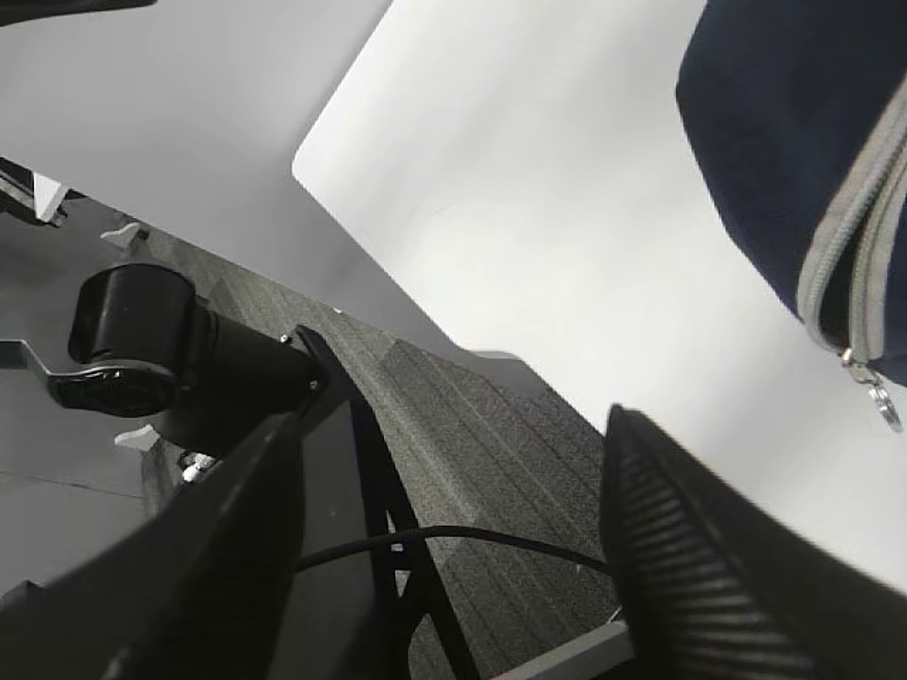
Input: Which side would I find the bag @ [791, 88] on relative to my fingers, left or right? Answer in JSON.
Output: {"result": "right"}
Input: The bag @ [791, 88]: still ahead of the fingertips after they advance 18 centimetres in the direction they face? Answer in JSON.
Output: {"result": false}
